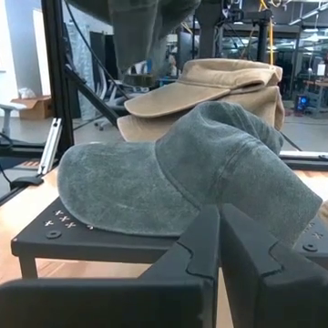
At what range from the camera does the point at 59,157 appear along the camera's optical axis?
2.502ft

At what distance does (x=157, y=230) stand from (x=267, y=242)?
13.3 cm

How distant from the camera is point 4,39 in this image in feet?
15.840

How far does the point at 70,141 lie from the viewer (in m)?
0.777

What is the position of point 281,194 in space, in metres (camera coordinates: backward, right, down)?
(-0.168, 0.070, 0.018)

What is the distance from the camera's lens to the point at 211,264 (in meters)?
0.062

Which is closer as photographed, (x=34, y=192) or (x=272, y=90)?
(x=272, y=90)

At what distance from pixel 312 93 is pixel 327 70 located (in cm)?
51.2

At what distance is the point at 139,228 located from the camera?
0.201m

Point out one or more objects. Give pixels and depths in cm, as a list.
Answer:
- tan hat (209, 83): 33.9 cm

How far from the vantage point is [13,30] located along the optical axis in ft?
16.072

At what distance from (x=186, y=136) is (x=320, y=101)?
611.3 centimetres

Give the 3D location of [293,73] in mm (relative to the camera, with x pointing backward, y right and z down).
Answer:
(-5354, 2460, -1713)

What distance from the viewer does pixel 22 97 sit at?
522.4cm

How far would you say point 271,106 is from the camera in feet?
1.001

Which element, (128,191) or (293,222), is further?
(128,191)

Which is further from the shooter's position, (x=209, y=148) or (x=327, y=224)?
(x=327, y=224)

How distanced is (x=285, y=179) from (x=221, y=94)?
6.41 inches
